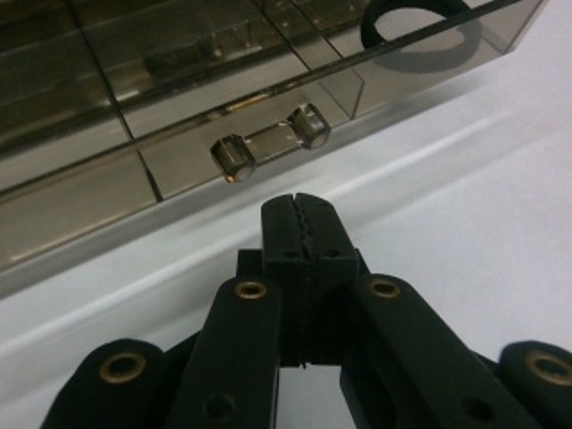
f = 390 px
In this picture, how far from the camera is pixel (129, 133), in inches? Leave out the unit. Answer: 6.7
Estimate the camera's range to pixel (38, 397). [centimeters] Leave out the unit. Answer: 11.2
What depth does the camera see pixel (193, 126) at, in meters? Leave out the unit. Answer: 0.099
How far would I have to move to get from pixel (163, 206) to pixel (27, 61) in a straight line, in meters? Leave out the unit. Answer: 0.078
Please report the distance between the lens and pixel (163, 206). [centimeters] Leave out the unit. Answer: 15.1
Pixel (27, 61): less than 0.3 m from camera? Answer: Yes
